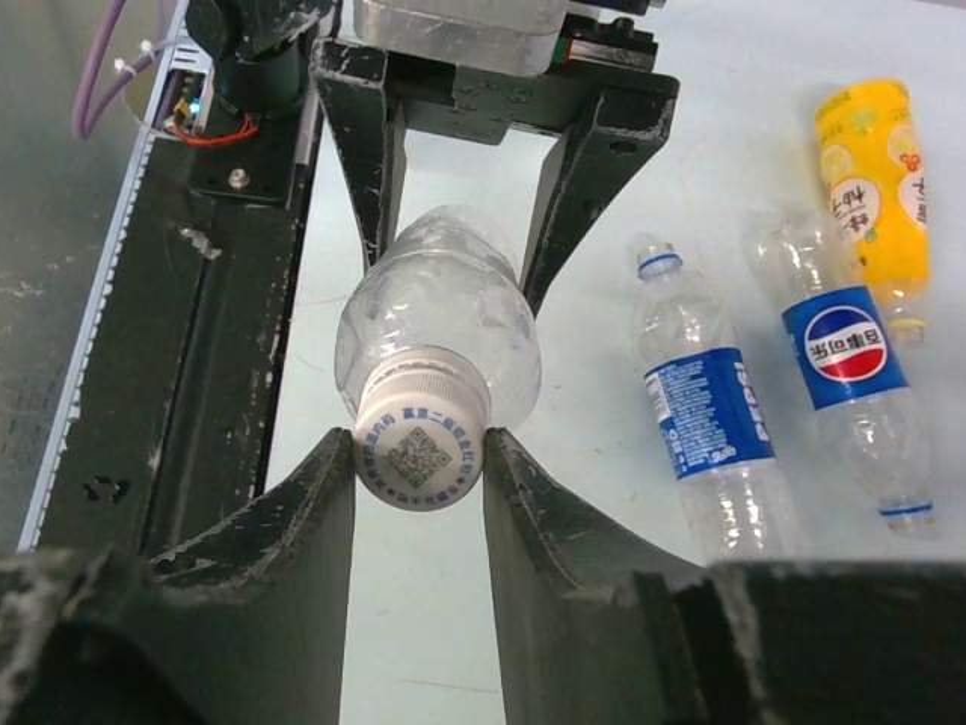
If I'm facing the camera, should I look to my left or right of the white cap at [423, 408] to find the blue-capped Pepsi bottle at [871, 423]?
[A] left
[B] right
[A] left
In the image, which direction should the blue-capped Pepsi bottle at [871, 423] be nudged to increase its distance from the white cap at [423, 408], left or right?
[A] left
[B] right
[B] right
